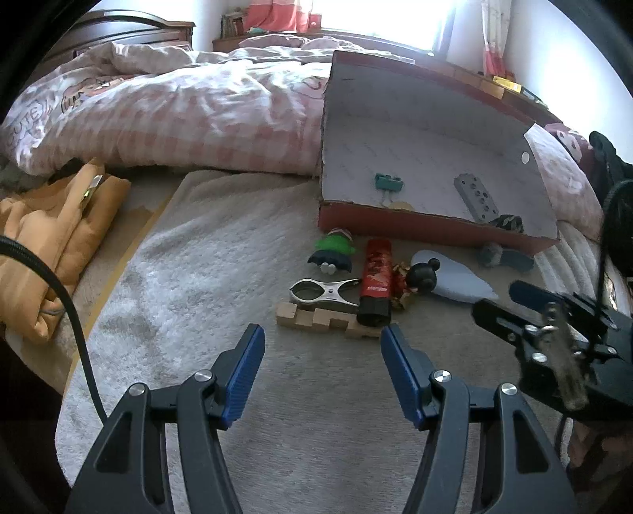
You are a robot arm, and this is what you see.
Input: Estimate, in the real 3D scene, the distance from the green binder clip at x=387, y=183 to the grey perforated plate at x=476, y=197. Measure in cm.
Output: Approximately 11.3 cm.
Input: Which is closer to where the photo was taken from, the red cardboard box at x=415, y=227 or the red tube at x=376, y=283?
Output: The red tube is closer.
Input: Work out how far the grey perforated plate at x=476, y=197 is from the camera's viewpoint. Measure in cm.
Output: It's roughly 22.7 cm from the lens.
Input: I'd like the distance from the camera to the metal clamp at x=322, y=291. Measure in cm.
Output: Roughly 15.8 cm from the viewpoint.
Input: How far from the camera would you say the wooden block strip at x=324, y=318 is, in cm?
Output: The wooden block strip at x=324, y=318 sits about 14.4 cm away.
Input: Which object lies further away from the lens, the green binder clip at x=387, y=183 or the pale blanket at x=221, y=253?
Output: The green binder clip.
